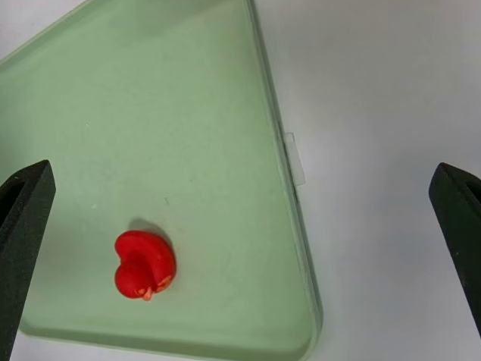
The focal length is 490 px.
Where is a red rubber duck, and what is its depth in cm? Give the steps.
Pixel: (145, 274)
Edge pixels: (145, 231), (145, 299)
Apparent size = 299 − 231 = 68 px
Actual size ≈ 4.8 cm
Depth = focal length × actual size / apparent size = 490 × 4.8 / 68 = 34.6 cm
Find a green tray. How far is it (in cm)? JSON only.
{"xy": [128, 96], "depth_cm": 35.8}
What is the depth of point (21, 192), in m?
0.112
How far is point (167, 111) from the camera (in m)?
0.336
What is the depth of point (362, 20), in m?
0.242
